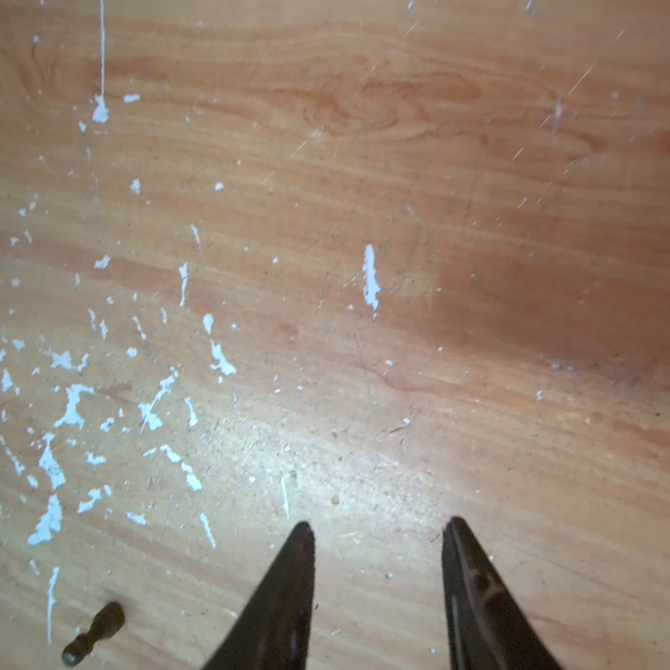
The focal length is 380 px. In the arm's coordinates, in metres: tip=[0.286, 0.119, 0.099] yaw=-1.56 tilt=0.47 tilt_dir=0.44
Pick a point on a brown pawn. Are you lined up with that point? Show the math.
Brown pawn: pixel (108, 622)
Spot straight below the gripper: (421, 431)
Gap right in the image ≈ -0.179 m
Gap up in the image ≈ -0.115 m
Image right, in the arm's axes = (cos(yaw), sin(yaw)) = (cos(-1.56), sin(-1.56)) = (0.011, -1.000)
Image up, in the arm's axes = (-sin(yaw), cos(yaw)) = (1.000, 0.011)
Move = gap right × image right + gap up × image up = -0.179 × (0.011, -1.000) + (-0.115) × (1.000, 0.011) = (-0.117, 0.178) m
Goal = tip + move = (0.286, 0.119) + (-0.117, 0.178) = (0.169, 0.297) m
Length of the move = √((-0.117)² + 0.178²) = 0.213 m
Lined up (within 0.02 m)? 0.213 ≥ 0.02, so no
